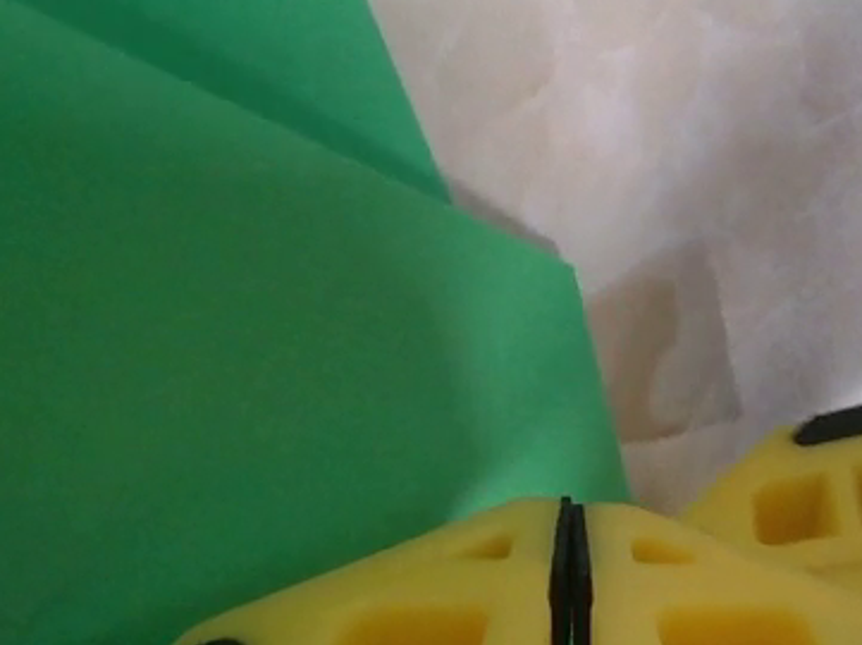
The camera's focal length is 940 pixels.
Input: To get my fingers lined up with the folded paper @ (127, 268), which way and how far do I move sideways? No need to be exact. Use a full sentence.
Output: Laterally, the folded paper @ (127, 268) lies away from the gripper tips by 35 mm left.
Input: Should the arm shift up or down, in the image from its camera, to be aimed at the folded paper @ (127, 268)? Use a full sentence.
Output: As shown by the wrist cam, the gripper reaches the folded paper @ (127, 268) in aim by moving up.
